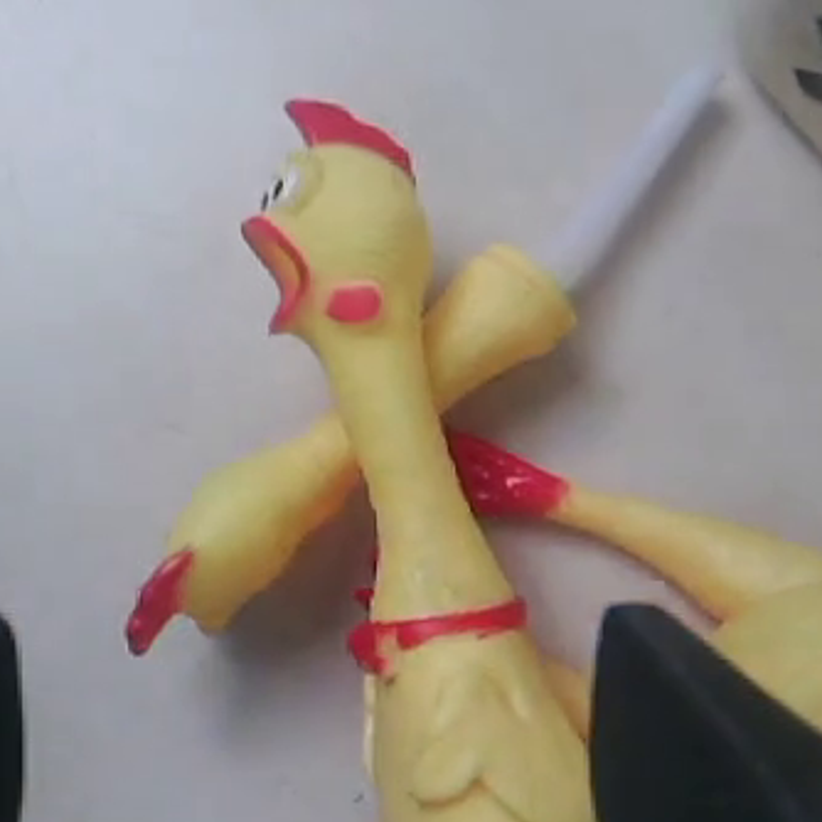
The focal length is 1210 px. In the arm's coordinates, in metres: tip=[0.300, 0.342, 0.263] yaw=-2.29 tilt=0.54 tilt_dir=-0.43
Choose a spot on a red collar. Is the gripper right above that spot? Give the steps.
Red collar: pixel (372, 638)
Going straight down, the gripper lands at: (427, 625)
Error right in the image ≈ -0.015 m
Error up in the image ≈ -0.004 m
Image right, in the arm's axes = (cos(yaw), sin(yaw)) = (cos(-2.29), sin(-2.29)) = (-0.659, -0.752)
Image up, in the arm's axes = (-sin(yaw), cos(yaw)) = (0.752, -0.659)
Move = error right × image right + error up × image up = -0.015 × (-0.659, -0.752) + (-0.004) × (0.752, -0.659) = (0.007, 0.014) m
New position = tip + move = (0.300, 0.342) + (0.007, 0.014) = (0.307, 0.356) m
Length of the move = √(0.007² + 0.014²) = 0.016 m
Lined up (within 0.02 m)? 0.016 < 0.02, so yes
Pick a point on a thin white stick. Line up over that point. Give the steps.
Thin white stick: pixel (574, 252)
Going straight down, the gripper lands at: (427, 625)
Error right in the image ≈ 0.046 m
Error up in the image ≈ 0.121 m
Image right, in the arm's axes = (cos(yaw), sin(yaw)) = (cos(-2.29), sin(-2.29)) = (-0.659, -0.752)
Image up, in the arm's axes = (-sin(yaw), cos(yaw)) = (0.752, -0.659)
Move = error right × image right + error up × image up = 0.046 × (-0.659, -0.752) + 0.121 × (0.752, -0.659) = (0.061, -0.114) m
New position = tip + move = (0.300, 0.342) + (0.061, -0.114) = (0.361, 0.228) m
Length of the move = √(0.061² + (-0.114)²) = 0.129 m
Lined up before moving (within 0.02 m)? 0.129 ≥ 0.02, so no
